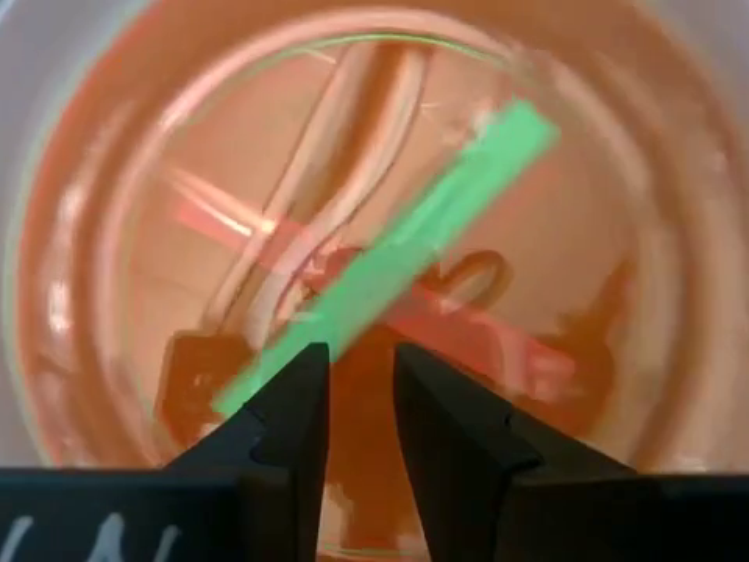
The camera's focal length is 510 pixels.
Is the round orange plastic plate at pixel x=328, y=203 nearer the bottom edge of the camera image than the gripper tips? Nope.
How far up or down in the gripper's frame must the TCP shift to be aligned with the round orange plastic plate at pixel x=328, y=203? 3.4 cm up.
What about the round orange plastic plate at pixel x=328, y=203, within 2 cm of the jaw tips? Nope.
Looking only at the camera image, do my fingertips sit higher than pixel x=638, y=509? Yep.
